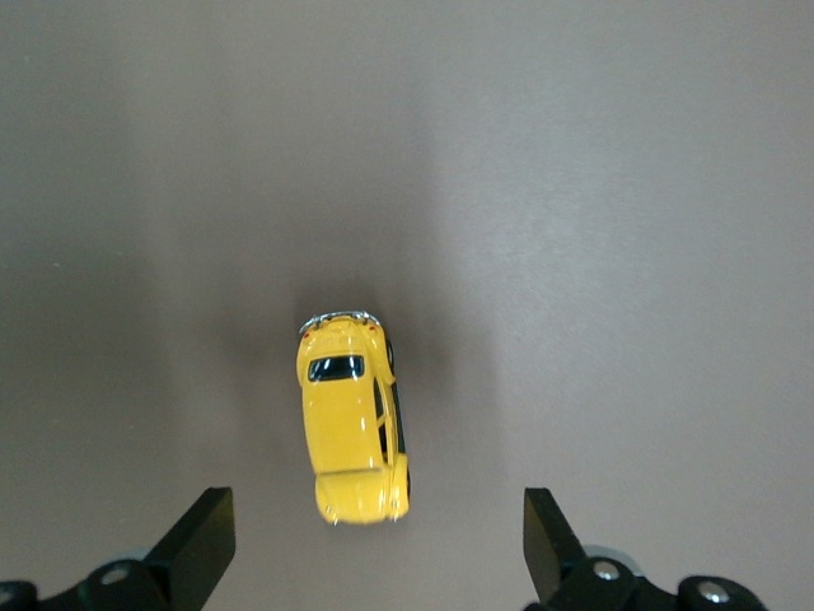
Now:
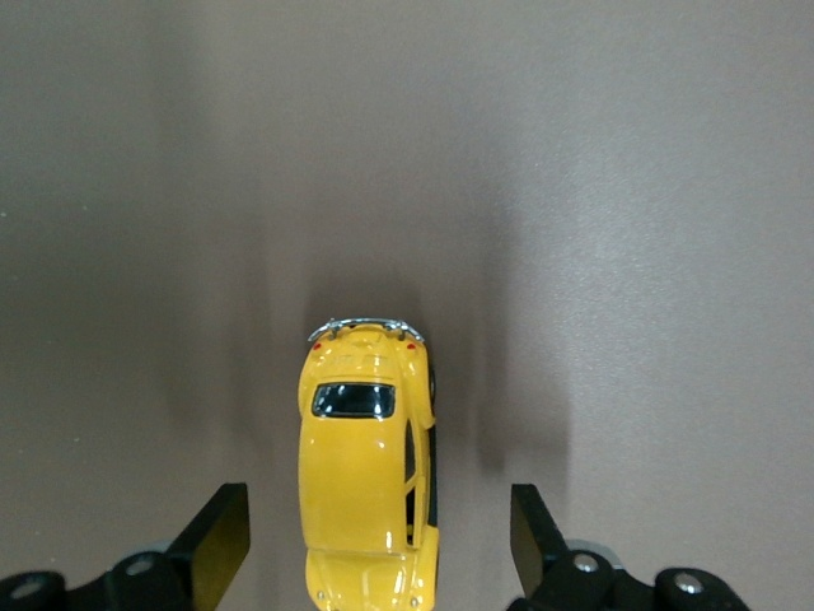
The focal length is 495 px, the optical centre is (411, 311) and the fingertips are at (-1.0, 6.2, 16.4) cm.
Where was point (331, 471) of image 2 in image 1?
[326, 419]
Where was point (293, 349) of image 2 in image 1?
[281, 331]
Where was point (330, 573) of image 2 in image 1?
[333, 493]
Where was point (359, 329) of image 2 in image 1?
[334, 320]
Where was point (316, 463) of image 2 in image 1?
[315, 416]
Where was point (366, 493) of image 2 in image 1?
[352, 432]
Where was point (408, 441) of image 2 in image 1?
[376, 391]
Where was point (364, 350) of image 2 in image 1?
[339, 334]
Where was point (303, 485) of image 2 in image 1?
[307, 431]
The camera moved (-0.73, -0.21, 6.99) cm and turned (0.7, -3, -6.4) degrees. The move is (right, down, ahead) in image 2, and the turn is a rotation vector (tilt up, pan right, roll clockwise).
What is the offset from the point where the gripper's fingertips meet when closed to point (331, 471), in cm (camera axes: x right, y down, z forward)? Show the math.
Same point in image 1: (326, 419)
Lens distortion: small
Without the rotation = (326, 419) rotated by (-0.7, 3, 6.4) degrees = (340, 416)
Disparity in y = 416 - 471 = -55 px
Pixels from centre = 416 - 311 = 105 px
Depth = (focal length * move down - pixels from centre * move ahead) / disparity = (495 * (-0.21) - 105 * 6.99) / (-55) = (-103.95 - 733.95) / (-55) = -837.9 / (-55) = 15.2 cm
Right of the camera = (x - centre x) * depth / focal length = (331 - 411) * 15.2 / 495 = -2.5 cm
Down from the camera = (y - centre y) * depth / focal length = (471 - 311) * 15.2 / 495 = 4.9 cm
Offset = (right, down, depth) - fingertips = (-2.5, 4.9, 15.2) - (-1.0, 6.2, 16.4) = (-1.5, -1.3, -1.2) cm
Would the fingertips close on that exact spot? maybe
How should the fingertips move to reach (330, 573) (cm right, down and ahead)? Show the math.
Same point in image 1: (333, 493)
Lens distortion: small
Without the rotation = (333, 493) rotated by (-0.7, 3, 6.4) degrees = (339, 490)
Disparity in y = 490 - 573 = -83 px
Pixels from centre = 490 - 311 = 179 px
Depth = (focal length * move down - pixels from centre * move ahead) / disparity = (495 * (-0.21) - 179 * 6.99) / (-83) = (-103.95 - 1251.21) / (-83) = -1355.16 / (-83) = 16.3 cm
Right of the camera = (x - centre x) * depth / focal length = (330 - 411) * 16.3 / 495 = -2.7 cm
Down from the camera = (y - centre y) * depth / focal length = (573 - 311) * 16.3 / 495 = 8.6 cm
Offset = (right, down, depth) - fingertips = (-2.7, 8.6, 16.3) - (-1.0, 6.2, 16.4) = (-1.7, 2.4, -0.1) cm
Would the fingertips close on that exact spot? no
